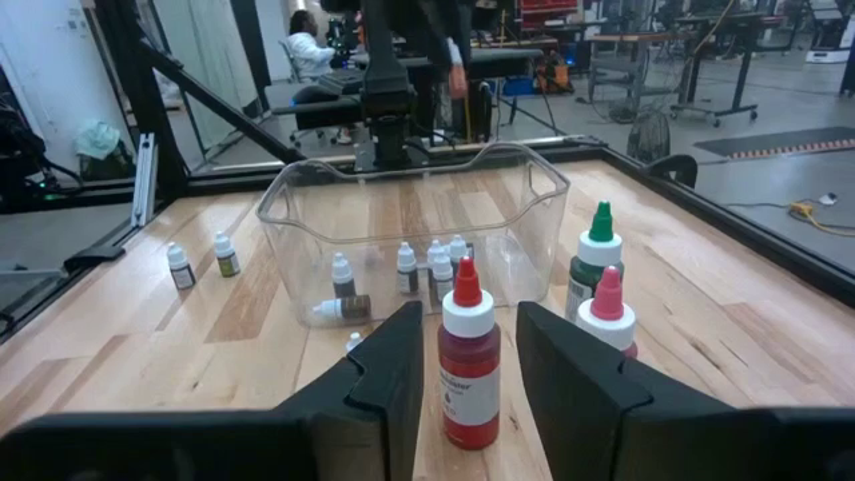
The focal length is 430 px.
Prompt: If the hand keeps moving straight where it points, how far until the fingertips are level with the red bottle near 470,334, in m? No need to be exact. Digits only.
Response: 0.09

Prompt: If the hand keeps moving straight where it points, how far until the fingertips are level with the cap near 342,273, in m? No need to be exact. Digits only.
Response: 0.20

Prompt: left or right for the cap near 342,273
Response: left

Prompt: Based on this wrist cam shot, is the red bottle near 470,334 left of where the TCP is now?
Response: no

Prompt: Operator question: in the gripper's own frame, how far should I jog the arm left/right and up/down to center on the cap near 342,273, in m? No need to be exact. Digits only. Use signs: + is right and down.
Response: -0.08, 0.08

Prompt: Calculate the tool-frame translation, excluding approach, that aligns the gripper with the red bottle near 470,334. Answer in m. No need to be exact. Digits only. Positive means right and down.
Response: 0.01, 0.07

